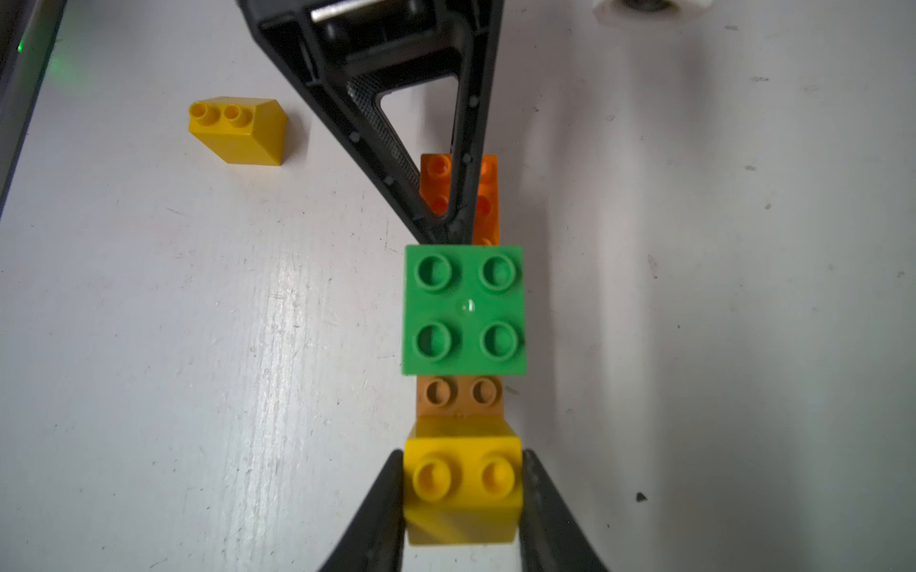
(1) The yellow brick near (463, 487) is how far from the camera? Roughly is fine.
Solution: 8 cm
